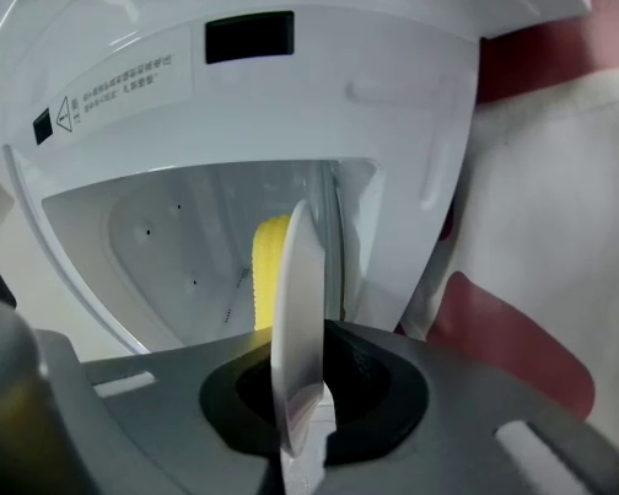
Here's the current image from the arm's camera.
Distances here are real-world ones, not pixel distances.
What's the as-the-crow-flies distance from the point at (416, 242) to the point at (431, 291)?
roughly 0.051 metres
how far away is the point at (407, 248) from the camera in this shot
roughly 0.072 metres
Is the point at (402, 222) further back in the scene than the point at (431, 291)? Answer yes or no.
no
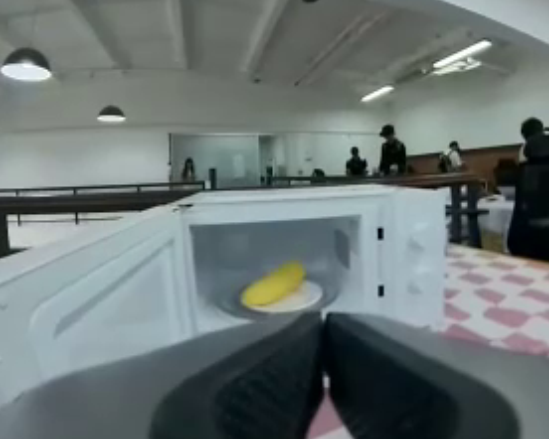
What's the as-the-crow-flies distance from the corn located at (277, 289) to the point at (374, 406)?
roughly 0.480 metres
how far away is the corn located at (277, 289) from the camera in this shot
roughly 0.561 metres
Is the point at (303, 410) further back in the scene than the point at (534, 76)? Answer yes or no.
no
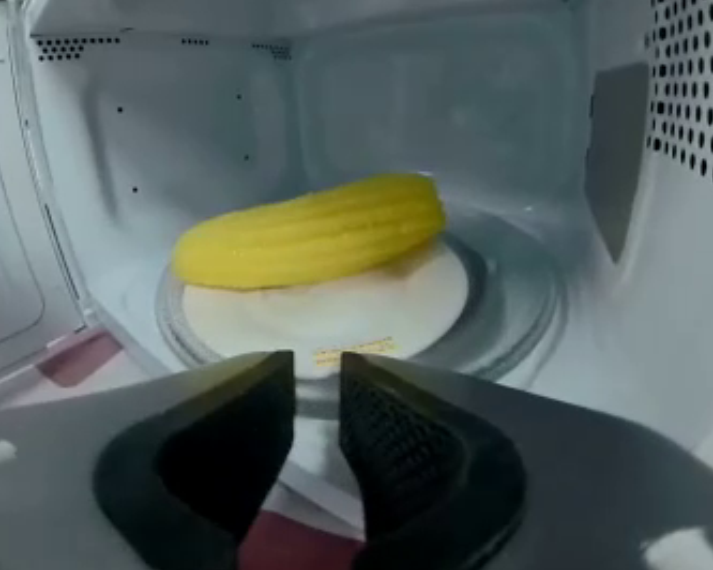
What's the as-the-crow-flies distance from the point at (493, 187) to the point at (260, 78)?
roughly 0.254 metres
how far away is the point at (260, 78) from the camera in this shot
roughly 0.270 metres
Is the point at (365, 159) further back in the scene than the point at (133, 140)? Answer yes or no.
yes
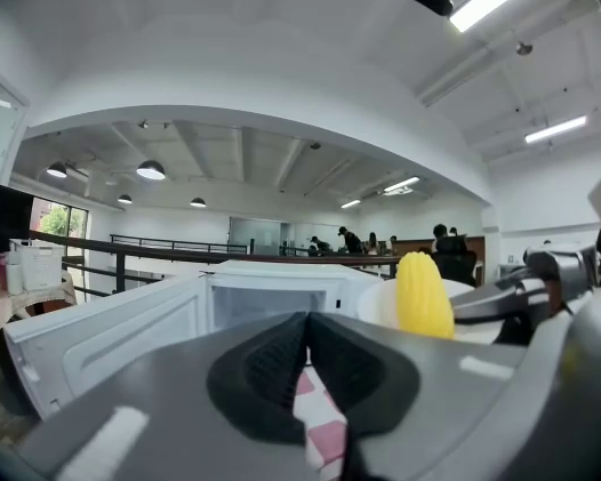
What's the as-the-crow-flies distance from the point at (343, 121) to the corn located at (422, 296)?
roughly 1.813 metres
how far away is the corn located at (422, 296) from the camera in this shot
roughly 0.141 metres
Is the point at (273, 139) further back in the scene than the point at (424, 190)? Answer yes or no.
no
